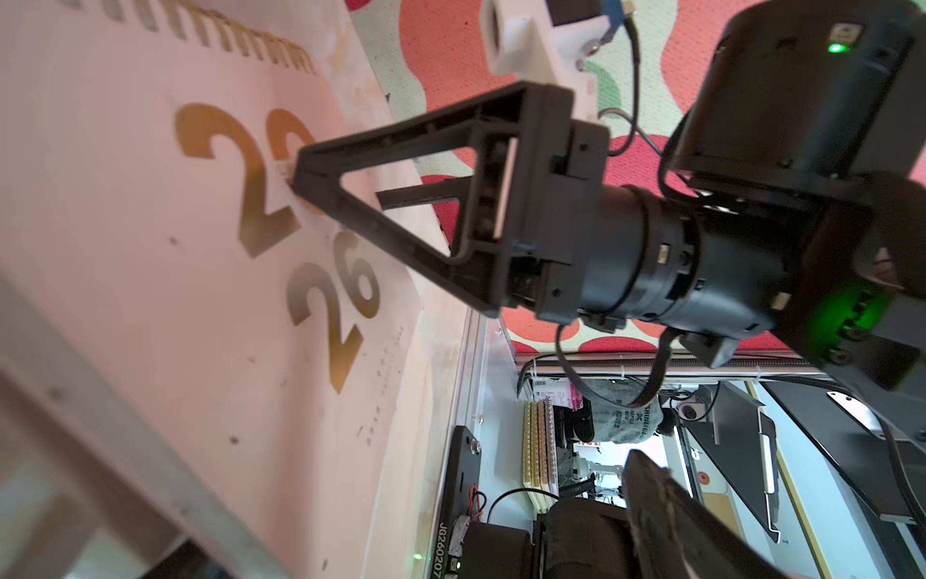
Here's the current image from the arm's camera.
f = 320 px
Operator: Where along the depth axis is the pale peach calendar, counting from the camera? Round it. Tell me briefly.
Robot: It's 0.07 meters away.
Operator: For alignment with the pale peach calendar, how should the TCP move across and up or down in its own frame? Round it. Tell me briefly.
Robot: Slide 0.07 meters left and 0.09 meters up.
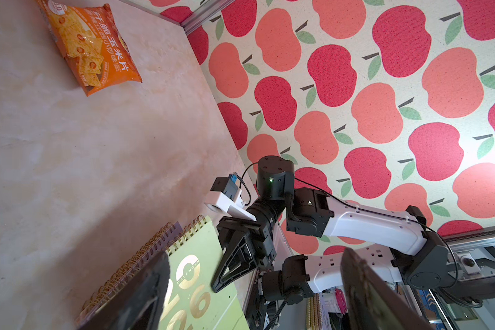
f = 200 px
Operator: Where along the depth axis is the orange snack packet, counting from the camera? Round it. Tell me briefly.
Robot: It's 0.31 meters away.
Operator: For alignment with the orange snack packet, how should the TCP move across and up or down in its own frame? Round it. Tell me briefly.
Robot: Slide 0.24 meters left and 0.07 meters up.
